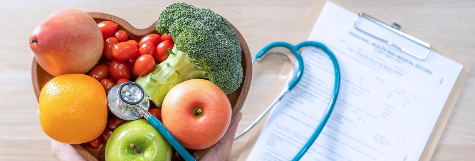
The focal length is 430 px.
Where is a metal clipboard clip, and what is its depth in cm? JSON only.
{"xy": [392, 36], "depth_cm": 63.9}
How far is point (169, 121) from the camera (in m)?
0.47
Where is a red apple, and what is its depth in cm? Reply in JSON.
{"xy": [197, 113], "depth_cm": 47.7}
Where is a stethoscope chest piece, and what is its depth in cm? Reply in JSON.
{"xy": [128, 101], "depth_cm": 46.5}
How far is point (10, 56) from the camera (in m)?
0.60
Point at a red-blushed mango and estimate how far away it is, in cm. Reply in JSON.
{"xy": [67, 42], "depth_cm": 45.5}
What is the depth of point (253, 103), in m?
0.62
